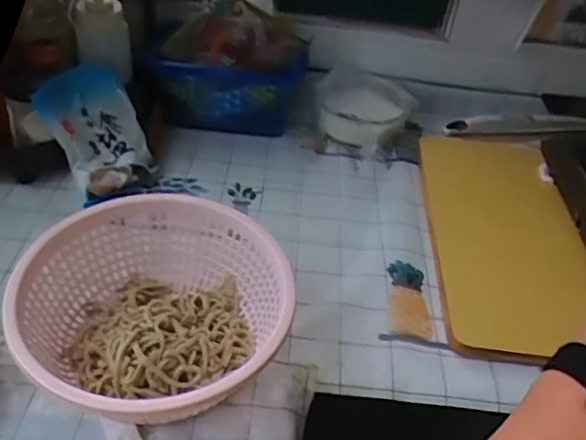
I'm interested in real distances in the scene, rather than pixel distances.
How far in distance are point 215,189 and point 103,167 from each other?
0.467 feet

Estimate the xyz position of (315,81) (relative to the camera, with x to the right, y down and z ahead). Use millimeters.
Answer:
(34, -210, 899)

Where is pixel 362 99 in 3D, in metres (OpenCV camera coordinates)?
(0.110, -0.190, 0.933)

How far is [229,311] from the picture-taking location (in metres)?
0.604

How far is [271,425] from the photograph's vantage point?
0.527 m

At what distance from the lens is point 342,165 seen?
2.707 ft

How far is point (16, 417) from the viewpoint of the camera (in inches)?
20.34

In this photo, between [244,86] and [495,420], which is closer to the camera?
[495,420]

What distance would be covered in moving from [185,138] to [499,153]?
0.420m

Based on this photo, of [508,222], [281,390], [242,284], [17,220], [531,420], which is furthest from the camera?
[508,222]

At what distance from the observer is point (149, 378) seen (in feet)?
1.658

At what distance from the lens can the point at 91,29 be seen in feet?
2.521

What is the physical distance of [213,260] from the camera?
0.630 m

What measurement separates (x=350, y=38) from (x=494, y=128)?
14.18 inches

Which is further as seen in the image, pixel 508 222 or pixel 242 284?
pixel 508 222

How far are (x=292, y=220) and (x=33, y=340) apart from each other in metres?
0.327

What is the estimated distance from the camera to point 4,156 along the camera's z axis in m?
0.741

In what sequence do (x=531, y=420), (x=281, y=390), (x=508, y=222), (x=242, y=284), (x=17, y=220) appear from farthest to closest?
(x=508, y=222) > (x=17, y=220) > (x=242, y=284) > (x=281, y=390) > (x=531, y=420)

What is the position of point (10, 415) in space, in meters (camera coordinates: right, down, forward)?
(-0.247, 0.171, 0.518)

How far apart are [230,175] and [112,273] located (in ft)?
0.770

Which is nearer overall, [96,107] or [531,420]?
[531,420]

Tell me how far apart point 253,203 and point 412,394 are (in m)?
0.311

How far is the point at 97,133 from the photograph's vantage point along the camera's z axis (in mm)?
731
